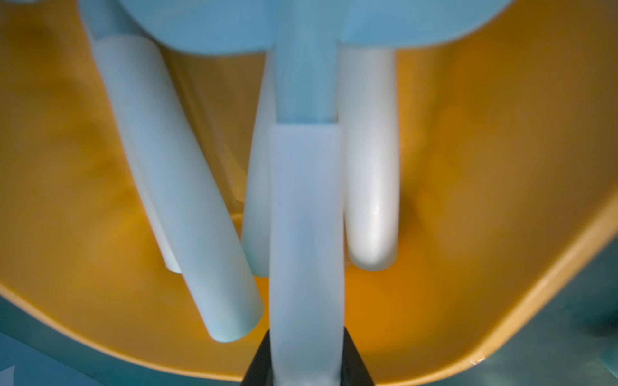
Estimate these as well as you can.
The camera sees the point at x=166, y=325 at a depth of 11.4 centimetres.
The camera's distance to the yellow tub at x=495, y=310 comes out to 6.1 centimetres.
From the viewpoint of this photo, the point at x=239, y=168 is 10.9 centimetres away.
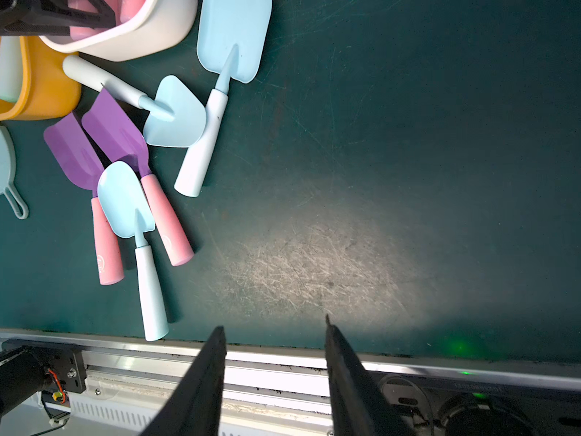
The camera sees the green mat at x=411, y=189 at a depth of 21.7 centimetres.
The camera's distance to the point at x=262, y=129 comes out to 23.9 centimetres.
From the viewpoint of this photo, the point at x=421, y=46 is 19.9 centimetres away.
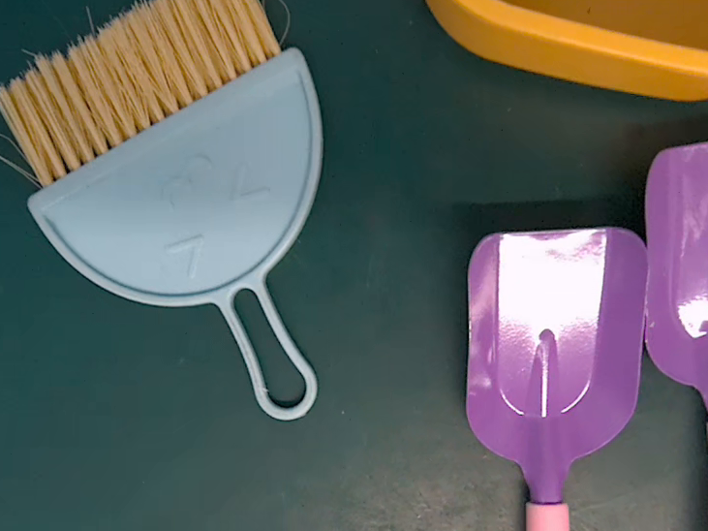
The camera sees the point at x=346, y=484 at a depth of 26.9 centimetres.
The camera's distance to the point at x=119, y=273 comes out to 27.1 centimetres.
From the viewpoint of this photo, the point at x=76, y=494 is 27.7 centimetres away.
